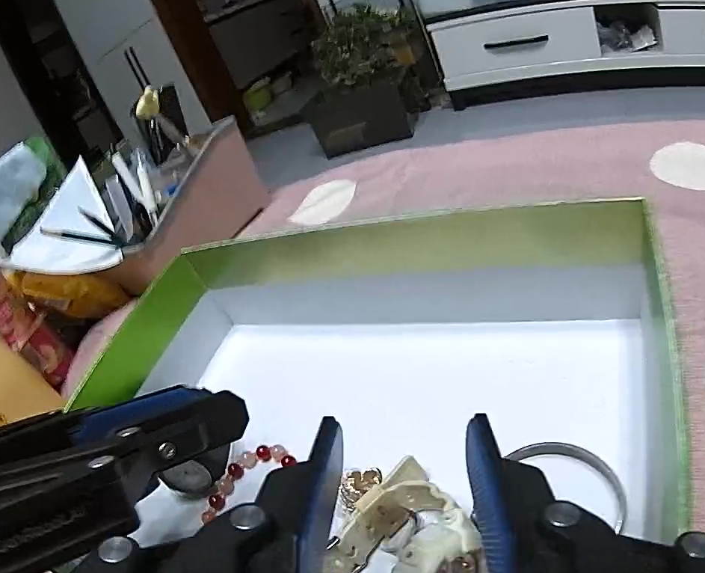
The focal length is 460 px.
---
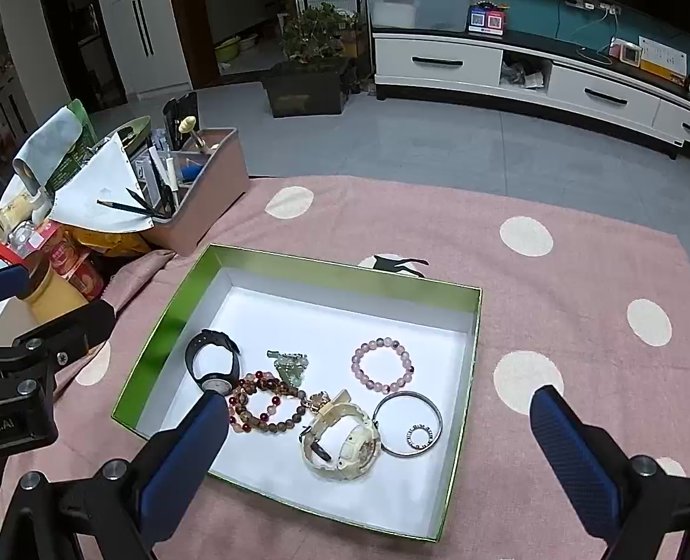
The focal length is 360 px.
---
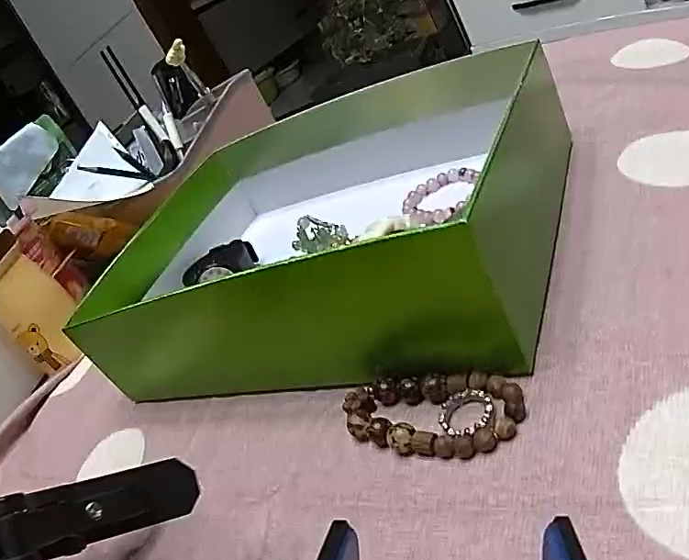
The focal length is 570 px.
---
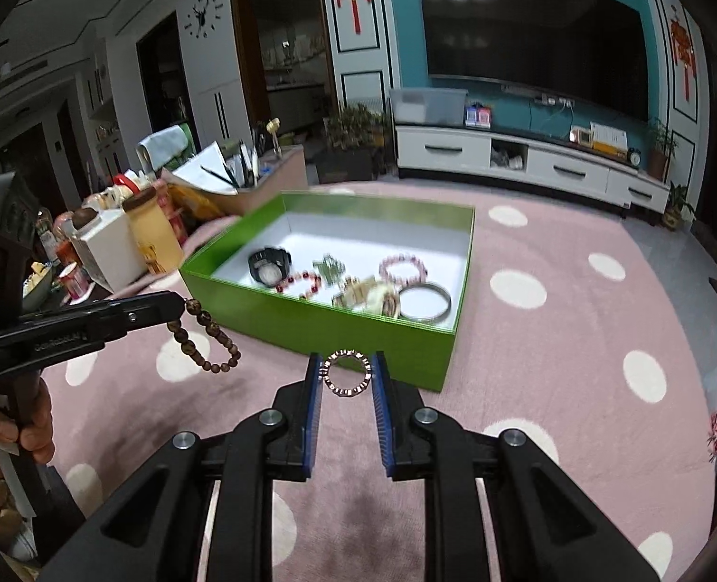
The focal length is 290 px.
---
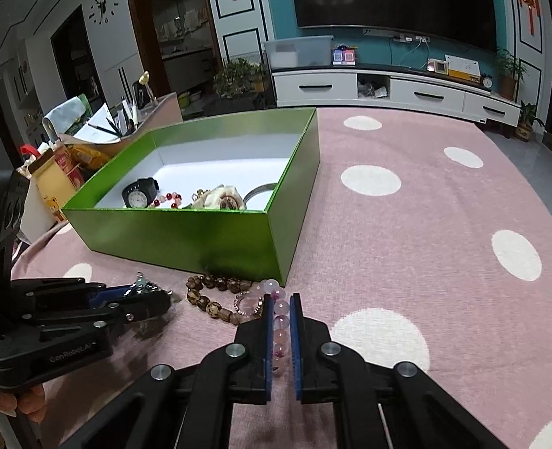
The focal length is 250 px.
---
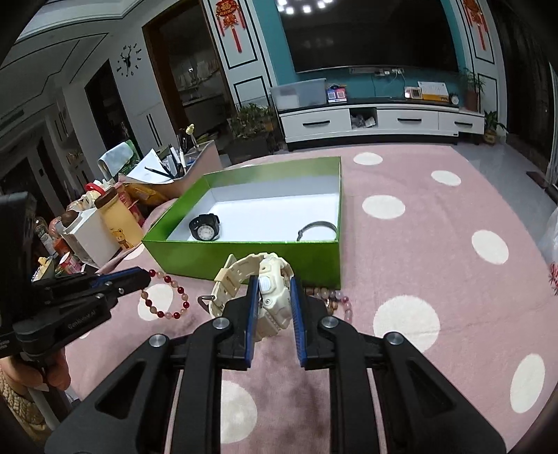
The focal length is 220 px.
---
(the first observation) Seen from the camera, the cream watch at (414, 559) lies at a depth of 12 cm.
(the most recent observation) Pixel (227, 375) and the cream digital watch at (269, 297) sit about 13 cm from each other.
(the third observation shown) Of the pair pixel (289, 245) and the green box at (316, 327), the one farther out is pixel (289, 245).
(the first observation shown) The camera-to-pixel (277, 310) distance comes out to 30 cm.
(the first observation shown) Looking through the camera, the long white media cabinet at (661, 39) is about 117 cm away.
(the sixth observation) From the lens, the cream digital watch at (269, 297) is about 11 cm away.
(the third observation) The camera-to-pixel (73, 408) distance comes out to 41 cm.
